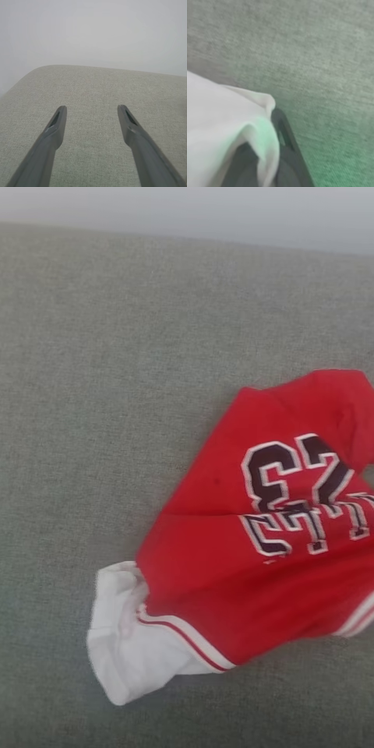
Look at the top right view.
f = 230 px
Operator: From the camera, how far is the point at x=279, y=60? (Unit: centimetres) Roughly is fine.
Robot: about 10 centimetres
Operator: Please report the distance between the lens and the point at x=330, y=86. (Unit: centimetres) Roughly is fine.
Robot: about 10 centimetres
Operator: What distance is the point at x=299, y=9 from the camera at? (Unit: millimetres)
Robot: about 100 millimetres
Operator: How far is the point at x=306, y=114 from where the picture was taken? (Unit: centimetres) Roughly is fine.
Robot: about 10 centimetres
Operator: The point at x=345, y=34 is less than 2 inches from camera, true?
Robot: no
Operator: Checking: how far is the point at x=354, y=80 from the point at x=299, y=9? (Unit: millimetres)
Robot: about 40 millimetres
